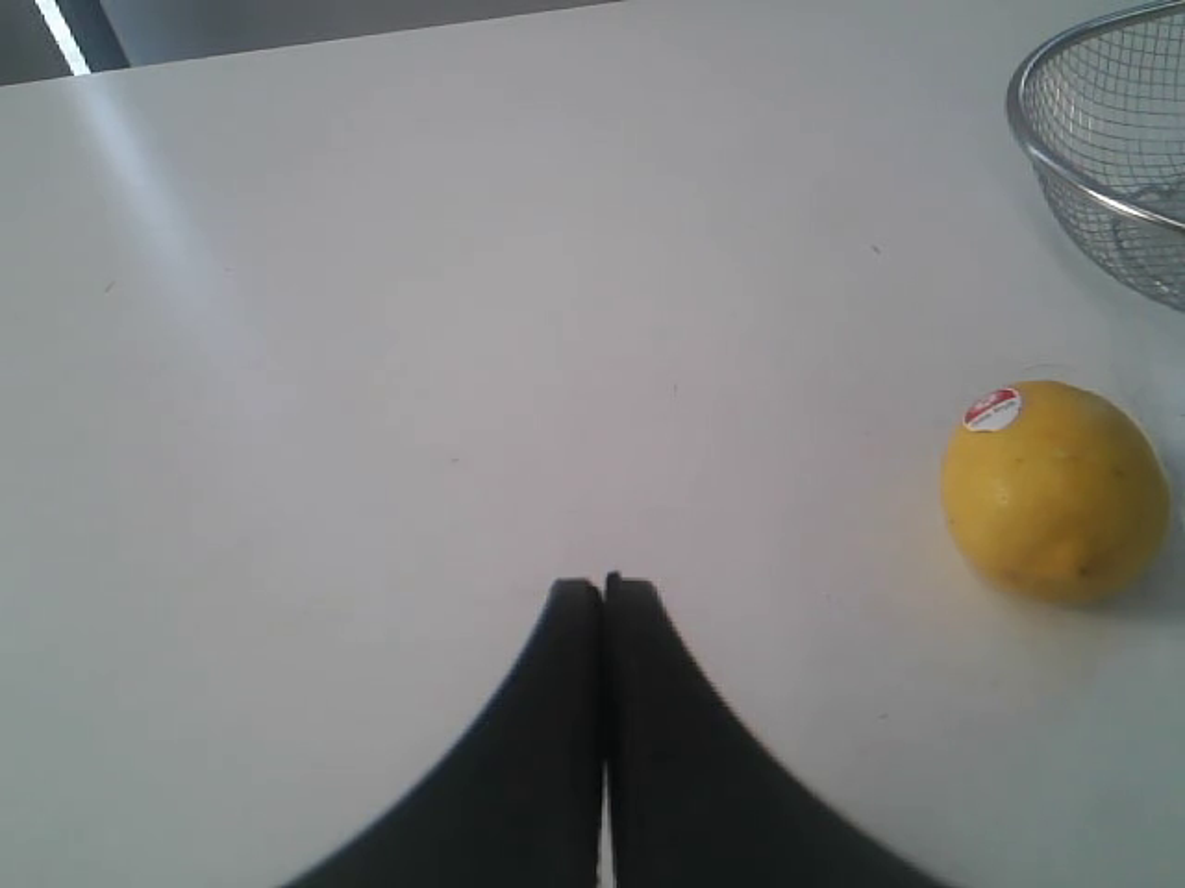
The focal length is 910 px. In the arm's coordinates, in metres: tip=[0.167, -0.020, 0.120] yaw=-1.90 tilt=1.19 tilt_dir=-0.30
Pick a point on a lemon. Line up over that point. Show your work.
Lemon: pixel (1056, 489)
Spot straight below the gripper: below the picture
Error right in the picture ≈ 0.114 m
Error up in the picture ≈ 0.096 m
Picture right, in the arm's axes = (cos(yaw), sin(yaw)) = (cos(-1.90), sin(-1.90)) = (-0.323, -0.946)
Picture up, in the arm's axes = (-sin(yaw), cos(yaw)) = (0.946, -0.323)
Move = error right · picture right + error up · picture up = 0.114 · (-0.323, -0.946) + 0.096 · (0.946, -0.323) = (0.054, -0.139) m
Target = tip + move = (0.167, -0.020) + (0.054, -0.139) = (0.221, -0.159) m
Length of the move = √(0.054² + (-0.139)²) = 0.149 m
Lined up already (within 0.02 m)? 0.149 ≥ 0.02, so no
